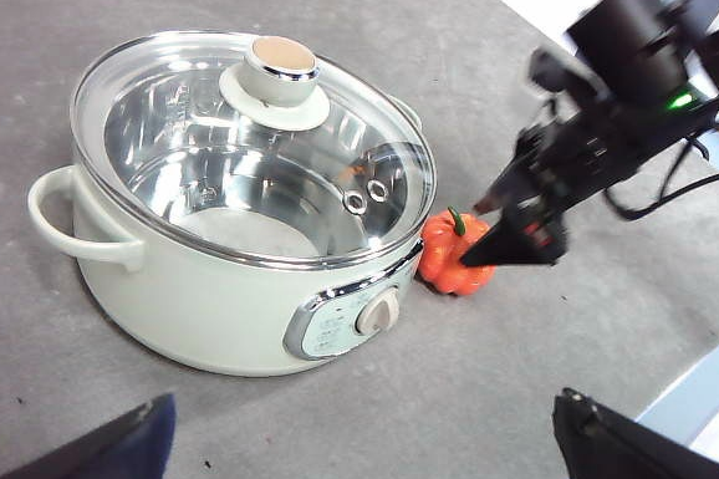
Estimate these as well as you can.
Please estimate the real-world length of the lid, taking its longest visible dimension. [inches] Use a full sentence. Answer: The longest measurement of the lid is around 9.6in.
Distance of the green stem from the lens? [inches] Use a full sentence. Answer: In camera coordinates, the green stem has a depth of 19.8in.
